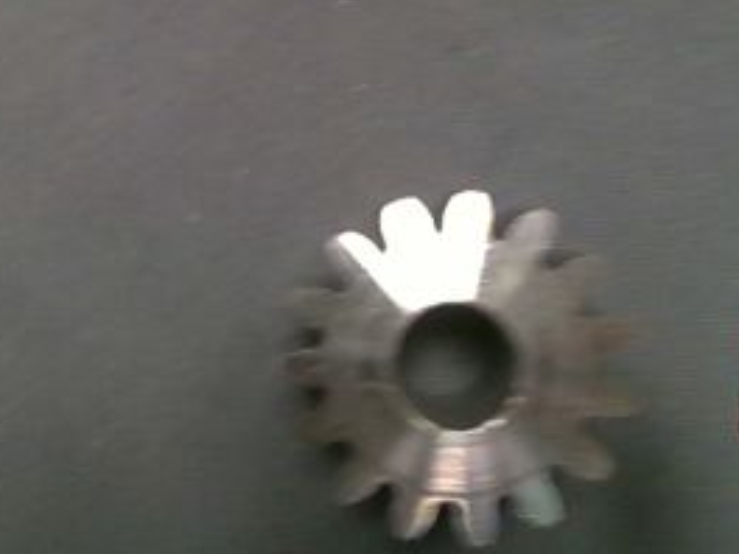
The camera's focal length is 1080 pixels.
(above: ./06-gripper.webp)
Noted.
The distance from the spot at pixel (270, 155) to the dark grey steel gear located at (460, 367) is 3.8 cm.
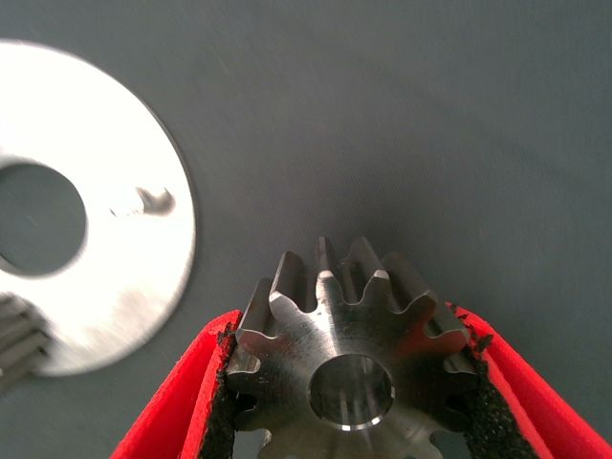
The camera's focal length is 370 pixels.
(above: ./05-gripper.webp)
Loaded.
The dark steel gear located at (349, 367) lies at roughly 7.7 cm from the camera.
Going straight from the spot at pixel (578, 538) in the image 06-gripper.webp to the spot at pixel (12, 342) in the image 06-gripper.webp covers 8.2 cm.
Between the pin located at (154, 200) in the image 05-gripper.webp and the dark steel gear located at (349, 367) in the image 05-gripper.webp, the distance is 11.1 cm.
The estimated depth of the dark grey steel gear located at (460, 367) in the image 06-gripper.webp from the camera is 14.2 cm.
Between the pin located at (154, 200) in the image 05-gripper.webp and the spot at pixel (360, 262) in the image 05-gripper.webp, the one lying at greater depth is the pin located at (154, 200) in the image 05-gripper.webp.
